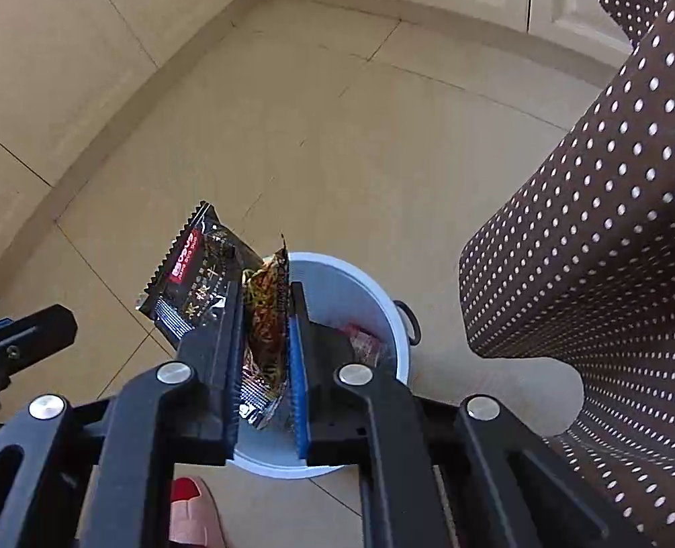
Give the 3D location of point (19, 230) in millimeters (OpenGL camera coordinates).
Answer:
(-785, 74, -814)

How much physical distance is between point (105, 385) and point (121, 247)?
0.313 m

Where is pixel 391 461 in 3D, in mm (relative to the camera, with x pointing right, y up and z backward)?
(10, -31, -63)

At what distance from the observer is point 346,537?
21.96 inches

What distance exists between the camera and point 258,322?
122 mm

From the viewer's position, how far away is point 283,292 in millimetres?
122

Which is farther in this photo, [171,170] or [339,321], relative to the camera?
[171,170]

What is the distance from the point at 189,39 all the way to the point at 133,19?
197 mm

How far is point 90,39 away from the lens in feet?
2.313

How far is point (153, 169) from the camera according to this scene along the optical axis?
898 mm

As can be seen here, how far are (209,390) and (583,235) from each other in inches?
6.81

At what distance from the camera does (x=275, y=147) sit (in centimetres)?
84.4

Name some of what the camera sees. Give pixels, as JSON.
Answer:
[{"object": "black noodle wrapper", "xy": [194, 282]}, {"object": "brown polka-dot cloth", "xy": [665, 214]}]

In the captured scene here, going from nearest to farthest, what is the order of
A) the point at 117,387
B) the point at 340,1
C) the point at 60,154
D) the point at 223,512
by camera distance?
the point at 223,512 → the point at 117,387 → the point at 60,154 → the point at 340,1

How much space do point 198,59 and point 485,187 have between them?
850 mm

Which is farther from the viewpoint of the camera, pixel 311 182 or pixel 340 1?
pixel 340 1

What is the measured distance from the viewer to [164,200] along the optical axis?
85.5cm

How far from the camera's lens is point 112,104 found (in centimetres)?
85.7
